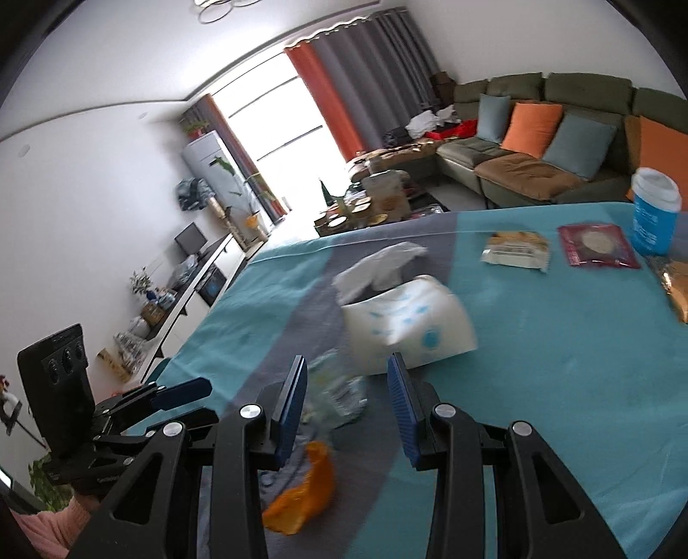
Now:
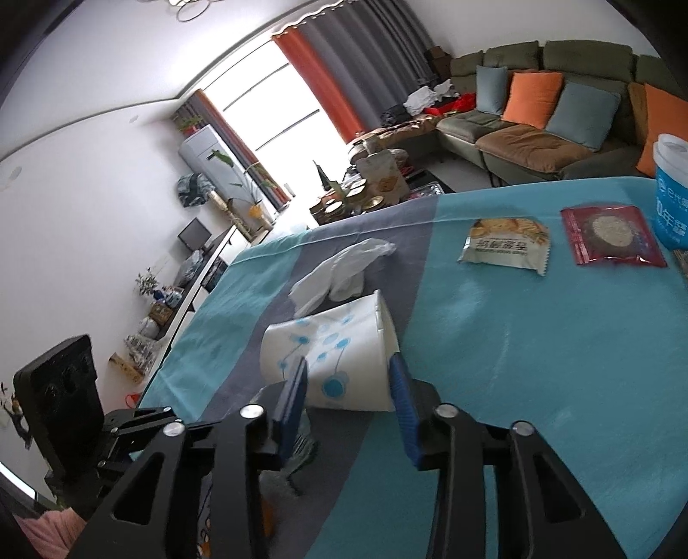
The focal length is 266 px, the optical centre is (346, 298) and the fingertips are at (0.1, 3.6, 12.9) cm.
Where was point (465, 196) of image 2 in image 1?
[480, 214]
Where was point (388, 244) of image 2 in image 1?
[421, 247]
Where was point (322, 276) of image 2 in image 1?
[365, 269]
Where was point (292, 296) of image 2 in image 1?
[336, 285]
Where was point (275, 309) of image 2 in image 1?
[312, 299]
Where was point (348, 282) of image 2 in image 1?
[389, 275]
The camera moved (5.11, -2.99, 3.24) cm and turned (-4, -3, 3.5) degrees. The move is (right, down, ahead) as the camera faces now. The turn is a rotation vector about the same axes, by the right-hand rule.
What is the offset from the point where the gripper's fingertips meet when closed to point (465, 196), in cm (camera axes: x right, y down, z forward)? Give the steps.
Match in image 1: (480, 214)
Lens distortion: too large to triangulate
Estimated depth ~ 22.4 cm
Right of the camera ~ 11.4 cm
Down from the camera ~ -9.8 cm
Offset = (right, down, depth) - fingertips = (11.4, -9.8, 22.4) - (0.1, 3.6, 12.9) = (11.3, -13.4, 9.5) cm
Between the fingers? no
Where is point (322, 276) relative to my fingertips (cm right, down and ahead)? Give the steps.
Match in image 1: (365, 269)
Lens distortion: small
Corrected for the turn = (365, 269) rotated by (4, 3, -3.5) degrees = (377, 248)
Parallax in x = 377 - 322 = 55 px
Pixels from centre = 377 - 346 = 31 px
Depth = (focal length * move right - pixels from centre * move ahead) / parallax = (266 * 5.11 - 31 * 3.24) / 55 = (1359.26 - 100.44) / 55 = 1258.82 / 55 = 22.9 cm
Right of the camera = (x - centre x) * depth / focal length = (322 - 346) * 22.9 / 266 = -2.1 cm
Down from the camera = (y - centre y) * depth / focal length = (276 - 298) * 22.9 / 266 = -1.9 cm
Offset = (right, down, depth) - fingertips = (-2.1, -1.9, 22.9) - (0.1, 3.6, 12.9) = (-2.2, -5.5, 10.0) cm
Between the fingers? no
